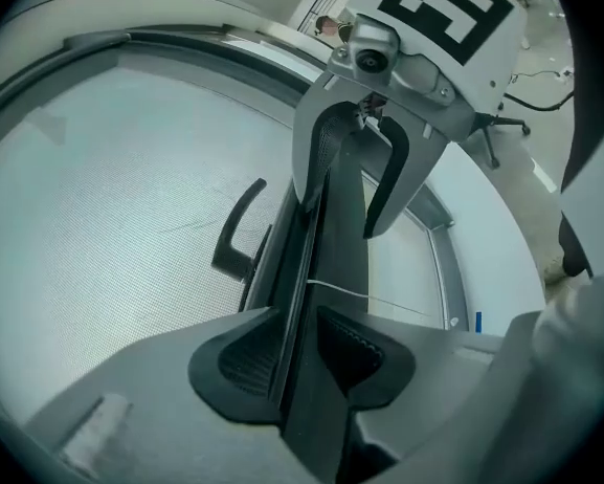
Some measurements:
- Give me the range from the camera to pixel 260,135. (in cm) Just the number.
= 27.3
- Depth-wise, pixel 288,237 or pixel 408,273: which comes first?
= pixel 288,237
- Work out which of pixel 321,163 and pixel 265,127 is closer to the camera.
= pixel 321,163
- At what distance from the camera does pixel 310,235 appear in cm? Just the number.
= 13.3
- How far does the camera sit from pixel 160,262 in cm? Just the number.
= 12.4
